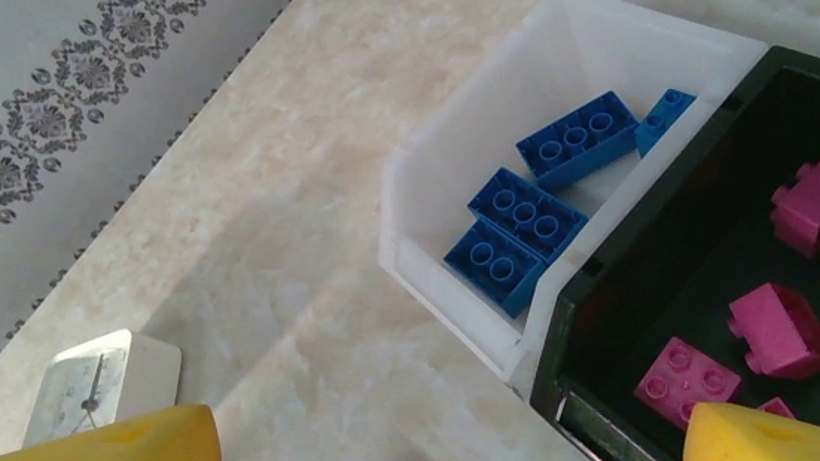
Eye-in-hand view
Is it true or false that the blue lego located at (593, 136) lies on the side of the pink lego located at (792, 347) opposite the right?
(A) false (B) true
B
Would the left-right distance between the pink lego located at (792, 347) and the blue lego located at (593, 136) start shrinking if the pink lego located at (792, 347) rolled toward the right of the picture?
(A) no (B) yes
A
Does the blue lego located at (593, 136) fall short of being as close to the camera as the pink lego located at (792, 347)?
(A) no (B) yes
B
